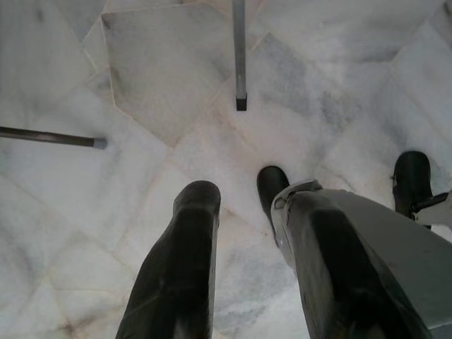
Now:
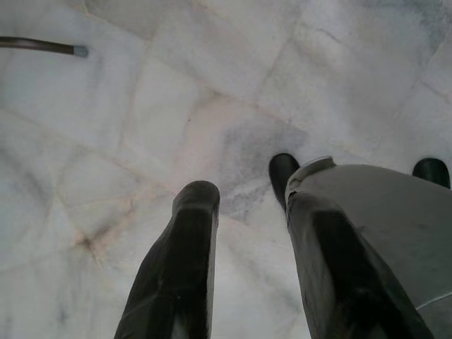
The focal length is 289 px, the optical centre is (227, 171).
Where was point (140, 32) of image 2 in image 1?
[164, 137]
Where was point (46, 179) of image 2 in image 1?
[38, 257]
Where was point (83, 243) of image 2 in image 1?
[65, 328]
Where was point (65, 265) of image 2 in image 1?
out of view
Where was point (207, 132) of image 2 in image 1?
hidden
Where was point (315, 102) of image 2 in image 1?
hidden
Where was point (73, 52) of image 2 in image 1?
[92, 145]
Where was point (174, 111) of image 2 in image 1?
hidden
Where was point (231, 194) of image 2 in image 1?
[224, 311]
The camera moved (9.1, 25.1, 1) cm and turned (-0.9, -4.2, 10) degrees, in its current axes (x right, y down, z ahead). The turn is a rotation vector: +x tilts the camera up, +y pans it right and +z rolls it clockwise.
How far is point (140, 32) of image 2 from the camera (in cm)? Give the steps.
In image 1: (164, 137)
Lens distortion: small
Without the rotation = (164, 137) rotated by (0.9, 4.2, -10) degrees = (180, 142)
Parallax in y = 142 − 32 = 110 px
Pixels from centre = 142 − 171 = -29 px
Depth = (focal length × move down − pixels from centre × move ahead) ÷ parallax = (289 × 25.1 − (-29) × 1) ÷ 110 = (7253.9 − (-29)) ÷ 110 = 7282.9 ÷ 110 = 66.2 cm
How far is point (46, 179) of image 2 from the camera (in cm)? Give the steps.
In image 1: (38, 257)
Lens distortion: small
Without the rotation = (38, 257) rotated by (0.9, 4.2, -10) degrees = (84, 277)
Parallax in y = 277 − 179 = 98 px
Pixels from centre = 277 − 171 = 106 px
Depth = (focal length × move down − pixels from centre × move ahead) ÷ parallax = (289 × 25.1 − 106 × 1) ÷ 98 = (7253.9 − 106) ÷ 98 = 7147.9 ÷ 98 = 72.9 cm
